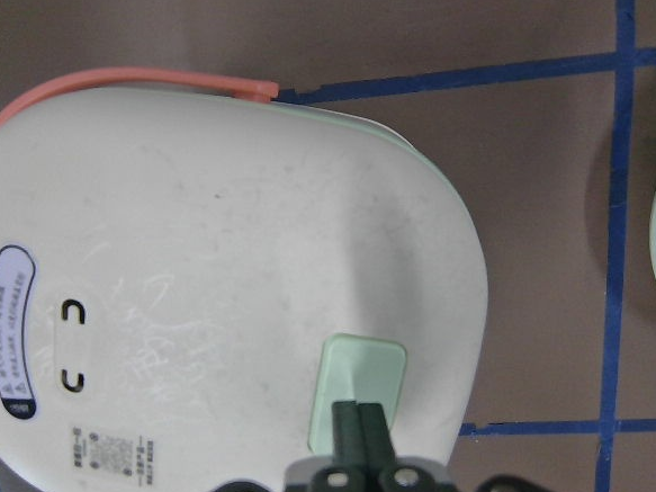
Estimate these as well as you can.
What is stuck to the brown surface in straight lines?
Tape
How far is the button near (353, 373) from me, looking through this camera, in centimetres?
approximately 16.1 cm
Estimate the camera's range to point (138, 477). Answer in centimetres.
approximately 18.0 cm
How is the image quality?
The image is a little soft and grainy, with fairly dim, muted lighting.
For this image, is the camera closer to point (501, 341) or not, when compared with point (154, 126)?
no
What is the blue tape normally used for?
Marking or masking surfaces
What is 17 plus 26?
It is 43
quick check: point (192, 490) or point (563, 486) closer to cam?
point (192, 490)
